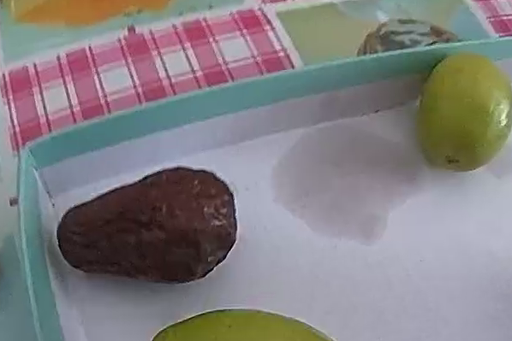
To pick up the dark brown fruit seen at 168,224, how wide is it across? 3.1 centimetres
between the dark brown fruit seen at 168,224 and the tray seen at 444,274 which is further from camera The tray
how far apart the tray seen at 444,274 and the dark brown fruit seen at 168,224 10.2 centimetres
